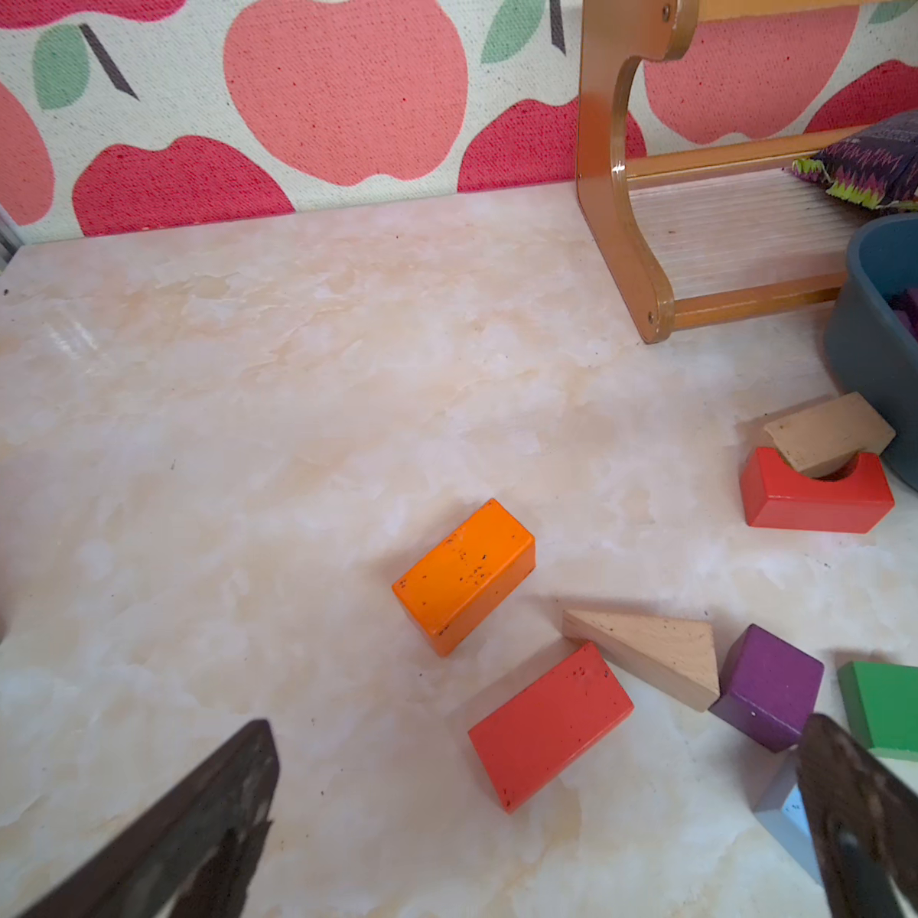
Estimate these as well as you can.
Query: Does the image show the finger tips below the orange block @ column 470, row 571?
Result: Yes.
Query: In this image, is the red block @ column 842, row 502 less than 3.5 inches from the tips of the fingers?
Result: no
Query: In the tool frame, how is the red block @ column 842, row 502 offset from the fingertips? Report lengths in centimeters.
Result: In the end effector's own frame, reaching the red block @ column 842, row 502 takes a move of 14 centimeters to the right, 4 centimeters down and 14 centimeters forward.
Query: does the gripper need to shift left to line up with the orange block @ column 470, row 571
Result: yes
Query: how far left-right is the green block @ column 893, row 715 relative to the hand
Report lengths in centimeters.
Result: The left/right gap between the gripper fingers and the green block @ column 893, row 715 measures 14 centimeters to the right.
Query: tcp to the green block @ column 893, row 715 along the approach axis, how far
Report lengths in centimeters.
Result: The approach-axis offset between the TCP and the green block @ column 893, row 715 is 7 centimeters.
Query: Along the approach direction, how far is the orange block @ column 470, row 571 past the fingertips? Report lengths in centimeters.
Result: The approach depth from the fingertips to the orange block @ column 470, row 571 is about 11 centimeters.
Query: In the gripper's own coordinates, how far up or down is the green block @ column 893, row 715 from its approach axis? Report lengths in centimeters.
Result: The up/down move of the end effector in its own frame that lines it up with the green block @ column 893, row 715 is 9 centimeters down.
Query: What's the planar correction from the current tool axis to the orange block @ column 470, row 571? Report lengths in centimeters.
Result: In the gripper's frame, pointing the fingers straight at the orange block @ column 470, row 571 calls for a shift of 3 centimeters to the left and 6 centimeters down.
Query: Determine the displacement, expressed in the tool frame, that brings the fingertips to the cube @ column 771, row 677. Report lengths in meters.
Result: In the end effector's own frame, reaching the cube @ column 771, row 677 takes a move of 0.09 meters to the right, 0.07 meters down and 0.07 meters forward.
